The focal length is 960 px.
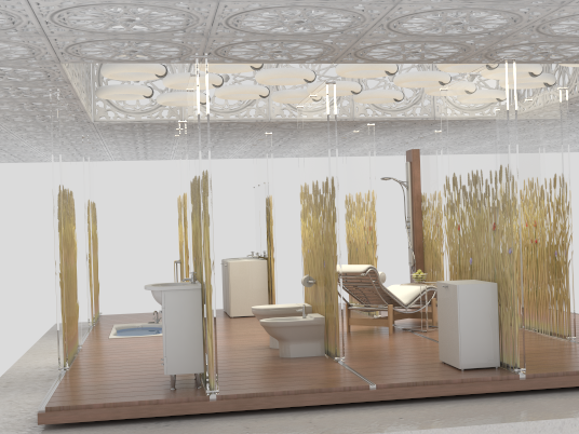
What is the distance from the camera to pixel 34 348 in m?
12.4

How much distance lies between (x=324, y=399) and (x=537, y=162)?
13.9 feet

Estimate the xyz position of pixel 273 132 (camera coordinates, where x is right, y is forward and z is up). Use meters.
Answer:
(-0.25, 15.44, 1.36)

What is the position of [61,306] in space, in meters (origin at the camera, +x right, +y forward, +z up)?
(-2.16, 9.22, -0.85)

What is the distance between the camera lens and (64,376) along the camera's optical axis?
28.5 ft

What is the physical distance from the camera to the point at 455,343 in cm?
810

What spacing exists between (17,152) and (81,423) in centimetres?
1149

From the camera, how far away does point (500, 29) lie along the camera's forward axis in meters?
7.61

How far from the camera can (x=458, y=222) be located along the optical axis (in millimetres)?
9060

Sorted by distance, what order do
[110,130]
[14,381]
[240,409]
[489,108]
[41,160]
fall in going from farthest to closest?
[41,160], [110,130], [14,381], [489,108], [240,409]

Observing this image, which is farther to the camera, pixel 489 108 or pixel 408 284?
pixel 408 284

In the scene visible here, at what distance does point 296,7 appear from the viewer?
21.9 ft

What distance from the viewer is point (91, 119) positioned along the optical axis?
1320 centimetres

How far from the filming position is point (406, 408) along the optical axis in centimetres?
733

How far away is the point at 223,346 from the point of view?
10.4 metres

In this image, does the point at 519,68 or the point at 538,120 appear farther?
the point at 519,68

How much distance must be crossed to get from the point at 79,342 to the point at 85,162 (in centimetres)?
389

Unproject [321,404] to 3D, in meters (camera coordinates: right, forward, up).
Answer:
(0.25, 7.39, -1.45)

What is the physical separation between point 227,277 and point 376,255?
2.39m

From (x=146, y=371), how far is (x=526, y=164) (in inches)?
188

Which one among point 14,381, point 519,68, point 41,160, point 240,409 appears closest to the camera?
point 240,409

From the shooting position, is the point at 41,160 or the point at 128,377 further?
the point at 41,160

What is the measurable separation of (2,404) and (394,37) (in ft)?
14.9
